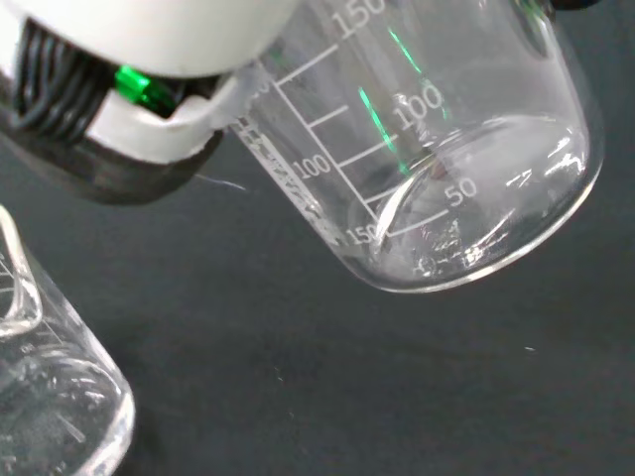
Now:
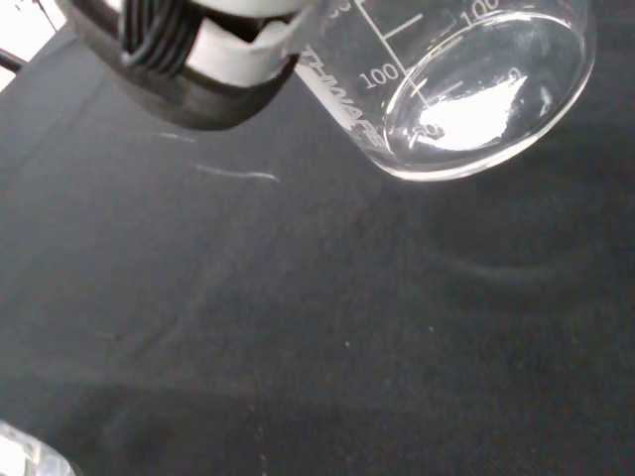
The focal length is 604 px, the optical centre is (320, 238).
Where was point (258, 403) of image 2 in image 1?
[261, 335]
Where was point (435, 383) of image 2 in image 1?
[381, 332]
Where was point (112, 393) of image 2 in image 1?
[128, 321]
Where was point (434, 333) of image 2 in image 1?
[379, 305]
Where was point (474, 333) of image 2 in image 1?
[404, 308]
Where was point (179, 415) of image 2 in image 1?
[196, 339]
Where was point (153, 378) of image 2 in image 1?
[166, 314]
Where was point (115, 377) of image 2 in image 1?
[128, 310]
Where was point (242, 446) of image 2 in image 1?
[254, 360]
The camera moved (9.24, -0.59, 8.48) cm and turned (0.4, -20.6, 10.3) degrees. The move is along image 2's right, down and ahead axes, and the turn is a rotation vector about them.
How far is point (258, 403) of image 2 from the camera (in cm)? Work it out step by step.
Same point in image 1: (261, 335)
Lens distortion: small
With the camera's turn undone = (261, 335) rotated by (-0.4, 20.6, -10.3) degrees = (501, 332)
Disparity in x = 501 - 258 = 243 px
Pixels from centre = 501 - 320 = 181 px
Depth = (focal length * move right - pixels from centre * move ahead) / disparity = (604 * 9.24 - 181 * 8.48) / 243 = (5580.96 - 1534.88) / 243 = 4046.08 / 243 = 16.7 cm
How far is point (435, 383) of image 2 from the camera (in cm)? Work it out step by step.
Same point in image 1: (381, 332)
Lens distortion: small
With the camera's turn undone = (381, 332) rotated by (-0.4, 20.6, -10.3) degrees = (638, 312)
Disparity in x = 638 - 435 = 203 px
Pixels from centre = 638 - 320 = 318 px
Depth = (focal length * move right - pixels from centre * move ahead) / disparity = (604 * 9.24 - 318 * 8.48) / 203 = (5580.96 - 2696.64) / 203 = 2884.32 / 203 = 14.2 cm
